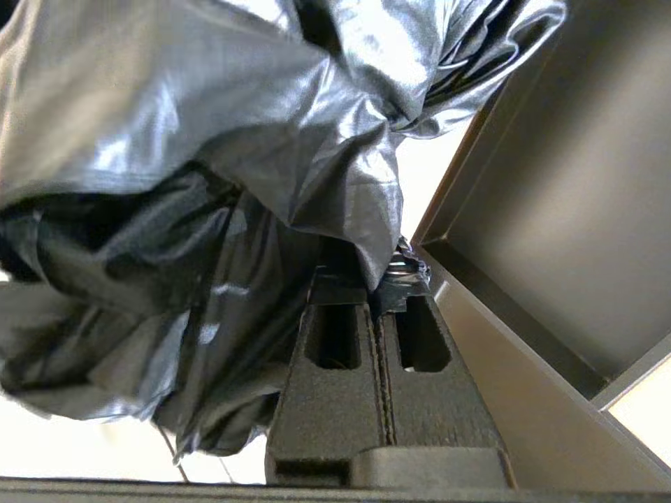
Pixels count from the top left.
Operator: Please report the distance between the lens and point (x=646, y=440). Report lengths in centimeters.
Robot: Its depth is about 41.7 centimeters.
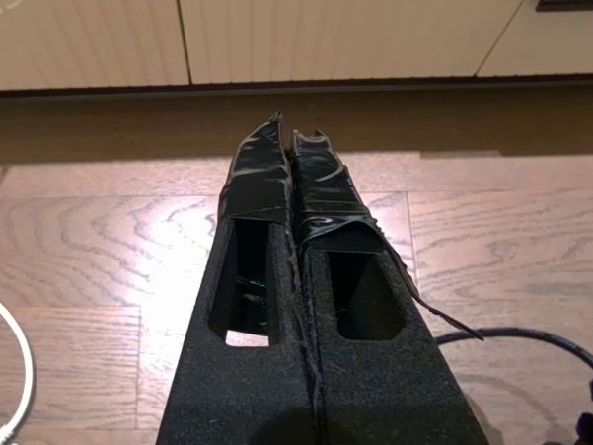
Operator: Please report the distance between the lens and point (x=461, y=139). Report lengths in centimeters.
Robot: Its depth is about 82.8 centimeters.
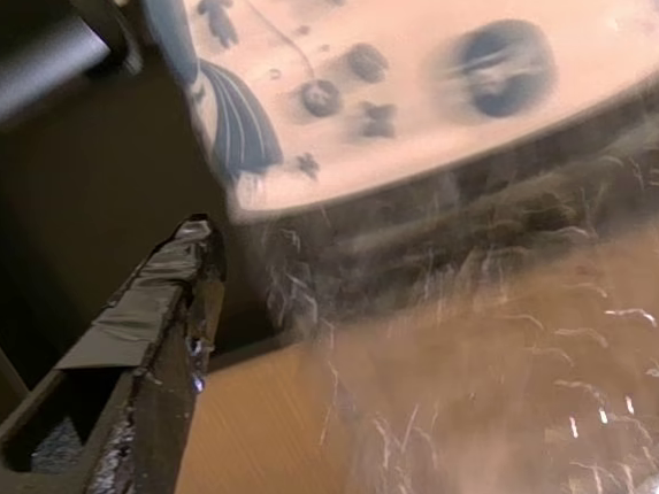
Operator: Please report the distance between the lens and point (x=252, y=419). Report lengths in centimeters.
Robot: Its depth is about 51.9 centimeters.
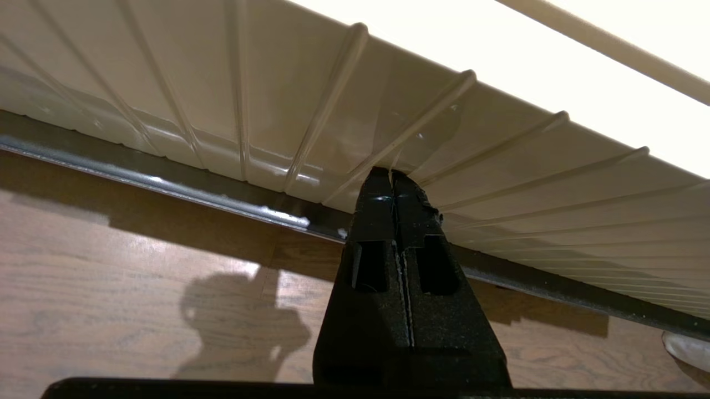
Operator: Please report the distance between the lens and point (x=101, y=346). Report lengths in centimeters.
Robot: Its depth is about 38.7 centimeters.
